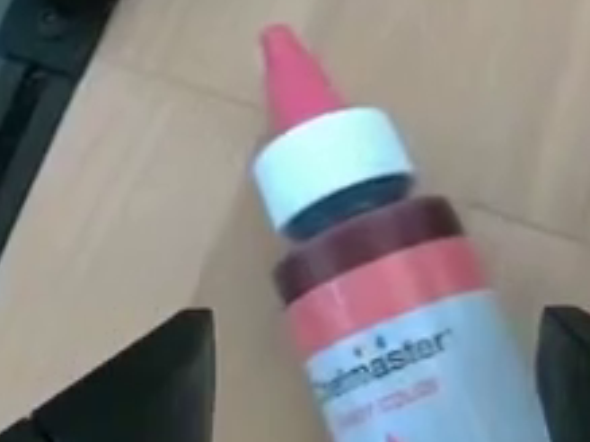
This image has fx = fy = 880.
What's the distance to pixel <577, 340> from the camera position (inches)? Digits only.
3.7

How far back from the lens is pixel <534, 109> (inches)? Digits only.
6.7

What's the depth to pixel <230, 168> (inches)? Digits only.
7.0

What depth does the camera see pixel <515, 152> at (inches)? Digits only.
6.6

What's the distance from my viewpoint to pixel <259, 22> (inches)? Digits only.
7.2

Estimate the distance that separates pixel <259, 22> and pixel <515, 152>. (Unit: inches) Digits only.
2.4

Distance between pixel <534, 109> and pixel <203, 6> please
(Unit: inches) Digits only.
2.9

